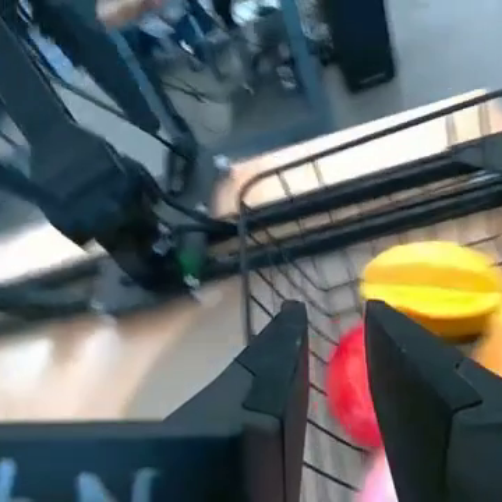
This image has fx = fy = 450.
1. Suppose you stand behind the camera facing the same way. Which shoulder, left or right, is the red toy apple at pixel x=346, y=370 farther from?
left
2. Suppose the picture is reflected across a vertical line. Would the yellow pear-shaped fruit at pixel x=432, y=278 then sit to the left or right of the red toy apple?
left
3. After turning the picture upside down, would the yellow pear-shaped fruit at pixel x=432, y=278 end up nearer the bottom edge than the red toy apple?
yes
